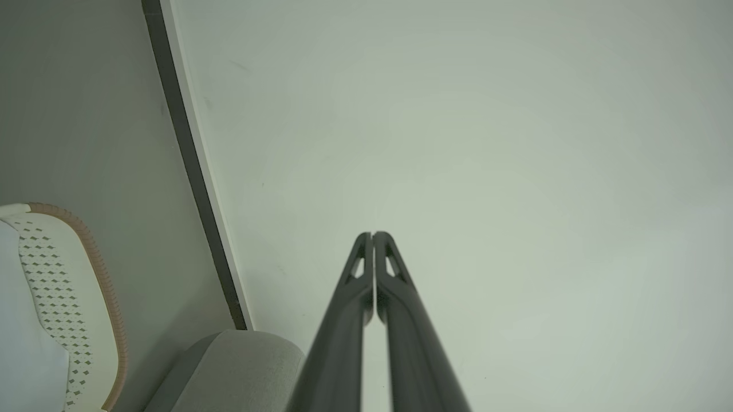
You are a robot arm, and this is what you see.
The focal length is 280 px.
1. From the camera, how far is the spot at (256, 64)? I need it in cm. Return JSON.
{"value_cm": 60.3}
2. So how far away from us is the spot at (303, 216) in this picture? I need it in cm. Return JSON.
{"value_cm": 77.3}
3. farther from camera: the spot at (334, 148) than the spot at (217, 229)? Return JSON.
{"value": false}
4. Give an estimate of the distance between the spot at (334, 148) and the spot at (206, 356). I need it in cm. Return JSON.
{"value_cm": 58.6}
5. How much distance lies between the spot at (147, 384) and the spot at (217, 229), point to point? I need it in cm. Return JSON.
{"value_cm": 39.7}
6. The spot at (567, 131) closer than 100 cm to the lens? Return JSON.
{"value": true}
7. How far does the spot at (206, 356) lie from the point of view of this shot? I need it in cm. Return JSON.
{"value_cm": 64.9}
